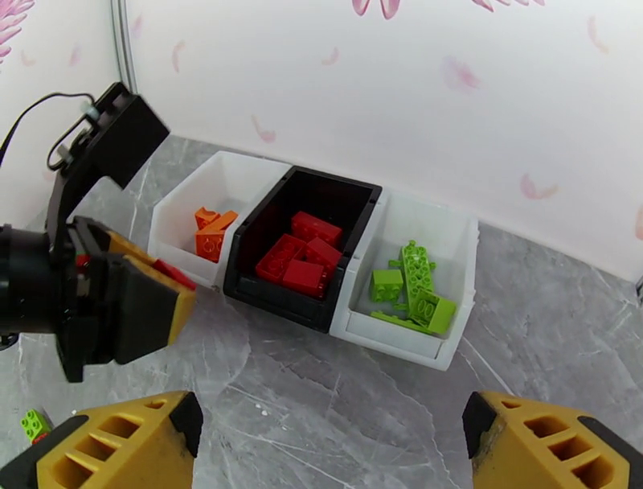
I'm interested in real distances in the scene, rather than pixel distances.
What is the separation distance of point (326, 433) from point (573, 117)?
496mm

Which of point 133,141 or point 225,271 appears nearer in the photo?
point 133,141

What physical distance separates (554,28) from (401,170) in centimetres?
34.6

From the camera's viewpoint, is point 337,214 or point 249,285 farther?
point 337,214

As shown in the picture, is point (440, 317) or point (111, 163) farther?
point (440, 317)

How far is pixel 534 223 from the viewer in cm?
47.2

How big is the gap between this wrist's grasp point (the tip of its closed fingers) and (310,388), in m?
0.231

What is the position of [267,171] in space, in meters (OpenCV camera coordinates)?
(-0.084, -0.100, 0.442)

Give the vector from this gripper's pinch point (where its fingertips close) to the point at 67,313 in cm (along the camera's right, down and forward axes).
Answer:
(-12.9, -1.7, 3.2)

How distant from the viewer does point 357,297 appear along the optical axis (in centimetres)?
34.9

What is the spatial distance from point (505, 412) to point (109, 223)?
0.567 meters

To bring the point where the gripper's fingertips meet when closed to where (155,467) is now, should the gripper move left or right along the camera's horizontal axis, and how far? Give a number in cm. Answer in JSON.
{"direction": "left", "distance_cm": 4.3}

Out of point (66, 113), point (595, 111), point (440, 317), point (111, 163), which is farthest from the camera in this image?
point (66, 113)

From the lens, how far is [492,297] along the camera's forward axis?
0.384 metres

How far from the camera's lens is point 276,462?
9.74 inches

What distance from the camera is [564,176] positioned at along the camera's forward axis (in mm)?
402

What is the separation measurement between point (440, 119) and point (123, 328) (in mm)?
463

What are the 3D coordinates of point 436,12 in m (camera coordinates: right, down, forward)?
(0.144, -0.315, 0.351)

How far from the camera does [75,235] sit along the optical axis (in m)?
0.149

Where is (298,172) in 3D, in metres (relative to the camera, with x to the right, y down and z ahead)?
(-0.039, -0.093, 0.420)

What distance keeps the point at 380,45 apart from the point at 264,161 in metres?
0.238

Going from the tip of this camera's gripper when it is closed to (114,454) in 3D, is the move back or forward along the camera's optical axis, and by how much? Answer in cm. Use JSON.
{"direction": "back", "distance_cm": 4.0}

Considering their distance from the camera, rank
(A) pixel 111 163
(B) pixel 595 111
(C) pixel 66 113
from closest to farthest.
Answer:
1. (A) pixel 111 163
2. (B) pixel 595 111
3. (C) pixel 66 113

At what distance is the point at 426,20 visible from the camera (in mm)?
364

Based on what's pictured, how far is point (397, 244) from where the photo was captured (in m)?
0.433

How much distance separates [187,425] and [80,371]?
0.322ft

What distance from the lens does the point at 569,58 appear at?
29.8cm
